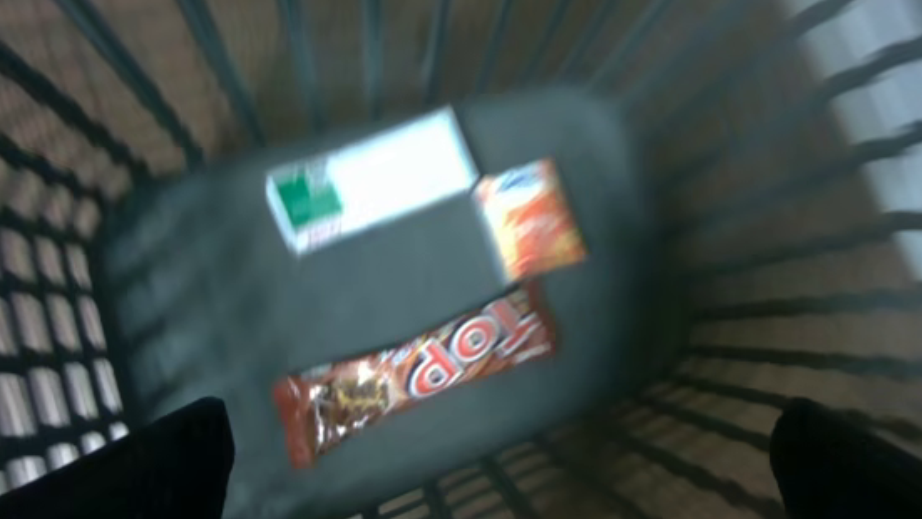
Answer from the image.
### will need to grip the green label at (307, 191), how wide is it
3.2 centimetres

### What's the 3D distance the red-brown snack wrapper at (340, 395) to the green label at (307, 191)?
12.9 centimetres

